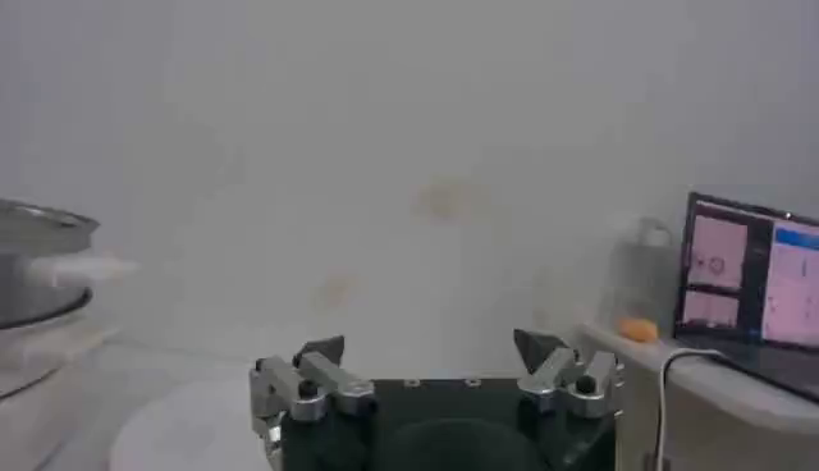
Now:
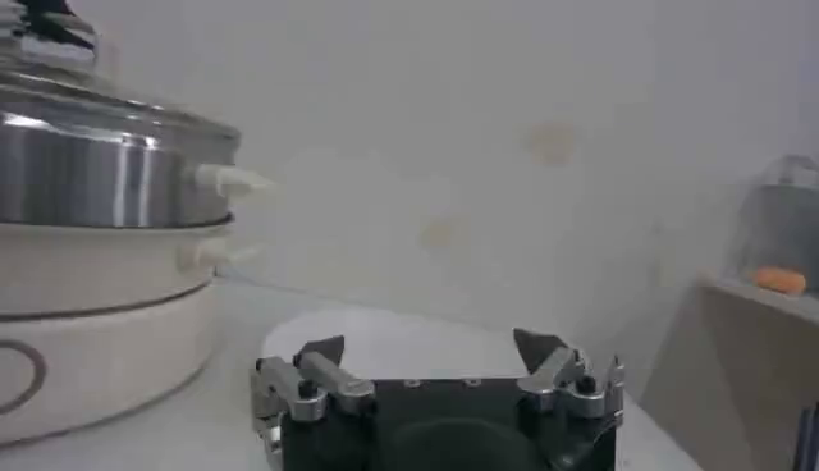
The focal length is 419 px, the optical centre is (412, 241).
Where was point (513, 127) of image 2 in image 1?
[403, 188]
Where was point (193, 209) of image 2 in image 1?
[25, 306]
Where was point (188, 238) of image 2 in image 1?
[14, 337]
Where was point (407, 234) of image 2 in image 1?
[302, 291]
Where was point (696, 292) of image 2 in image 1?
[576, 336]
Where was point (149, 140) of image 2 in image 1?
out of view
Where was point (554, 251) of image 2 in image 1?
[445, 304]
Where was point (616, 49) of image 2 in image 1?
[494, 119]
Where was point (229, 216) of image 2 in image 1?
[84, 298]
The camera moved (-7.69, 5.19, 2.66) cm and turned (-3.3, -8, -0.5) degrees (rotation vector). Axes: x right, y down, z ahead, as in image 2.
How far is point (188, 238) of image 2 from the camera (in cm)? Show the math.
Match in image 1: (14, 337)
Lens distortion: small
Without the rotation = (14, 337) rotated by (3.3, 8, 0.5) degrees = (115, 300)
Disparity in x = 115 - 188 = -73 px
Pixels from centre = 115 - 412 = -297 px
Depth = (focal length × move right - pixels from centre × move ahead) / disparity = (419 × (-7.69) - (-297) × 2.66) / (-73) = (-3222.11 - (-790.02)) / (-73) = -2432.09 / (-73) = 33.3 cm
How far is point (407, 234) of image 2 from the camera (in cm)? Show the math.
Match in image 1: (302, 291)
Lens distortion: small
Without the rotation = (302, 291) rotated by (3.3, 8, 0.5) degrees = (363, 265)
Disparity in x = 363 - 407 = -44 px
Pixels from centre = 363 - 412 = -49 px
Depth = (focal length × move right - pixels from centre × move ahead) / disparity = (419 × (-7.69) - (-49) × 2.66) / (-44) = (-3222.11 - (-130.34)) / (-44) = -3091.77 / (-44) = 70.3 cm
